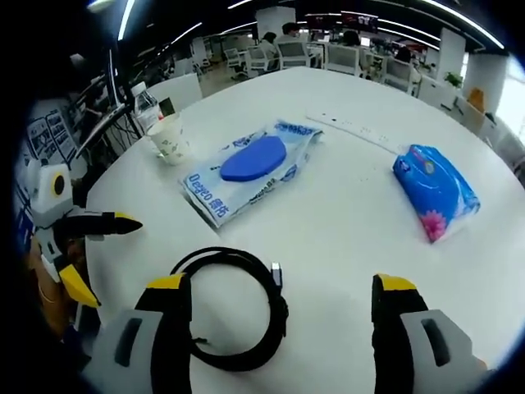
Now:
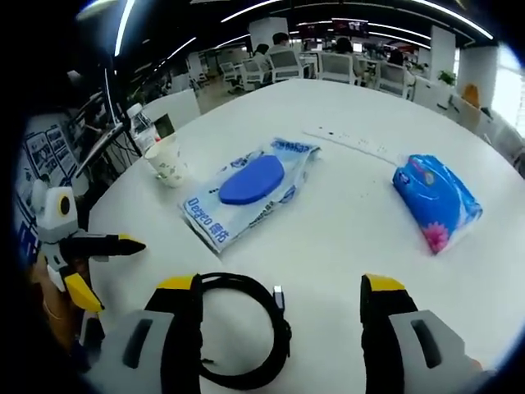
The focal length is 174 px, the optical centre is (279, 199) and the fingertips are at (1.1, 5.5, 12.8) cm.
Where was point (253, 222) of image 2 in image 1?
[253, 198]
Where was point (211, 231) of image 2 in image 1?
[211, 206]
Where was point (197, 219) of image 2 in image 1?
[197, 194]
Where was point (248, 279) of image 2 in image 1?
[246, 254]
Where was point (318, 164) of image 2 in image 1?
[320, 147]
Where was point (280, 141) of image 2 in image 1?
[283, 124]
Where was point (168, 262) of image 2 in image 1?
[165, 240]
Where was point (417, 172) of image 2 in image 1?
[417, 161]
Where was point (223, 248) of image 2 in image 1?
[222, 223]
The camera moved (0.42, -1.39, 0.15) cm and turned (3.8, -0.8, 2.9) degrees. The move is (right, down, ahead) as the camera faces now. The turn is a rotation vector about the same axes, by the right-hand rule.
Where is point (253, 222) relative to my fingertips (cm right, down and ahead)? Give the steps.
In image 1: (253, 198)
Lens distortion: small
Corrected for the turn = (253, 198) rotated by (-3.8, 0.8, -2.9) degrees = (256, 211)
Parallax in y = 211 − 222 = -11 px
Pixels from centre = 211 − 199 = 12 px
Depth = (focal length × move down − pixels from centre × move ahead) / parallax = (174 × (-1.39) − 12 × 0.15) / (-11) = (-241.86 − 1.8) / (-11) = -243.66 / (-11) = 22.2 cm
Right of the camera ≈ -3.5 cm
Down from the camera ≈ 3.0 cm
From the fingertips = (right, down, depth) − fingertips = (-3.5, 3.0, 22.2) − (1.1, 5.5, 12.8) = (-4.6, -2.5, 9.4) cm
Is that point where the fingertips would close? no
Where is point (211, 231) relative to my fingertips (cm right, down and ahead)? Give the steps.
In image 1: (211, 206)
Lens distortion: too large to triangulate
Depth ≈ 20.2 cm
Right of the camera ≈ -8.5 cm
Down from the camera ≈ 4.0 cm
From the fingertips = (right, down, depth) − fingertips = (-8.5, 4.0, 20.2) − (1.1, 5.5, 12.8) = (-9.6, -1.5, 7.4) cm
Is that point where the fingertips would close? no
